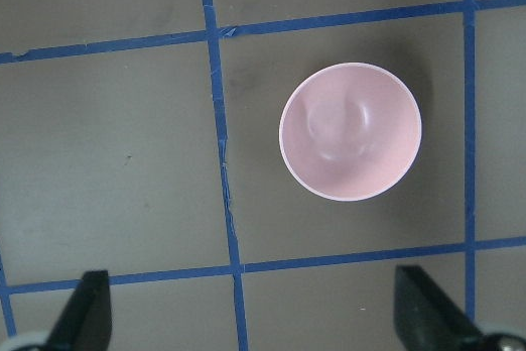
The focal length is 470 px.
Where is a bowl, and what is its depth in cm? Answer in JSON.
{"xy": [350, 123], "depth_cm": 43.7}
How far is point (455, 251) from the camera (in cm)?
46.7
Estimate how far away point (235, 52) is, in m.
0.432
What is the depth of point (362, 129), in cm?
43.6
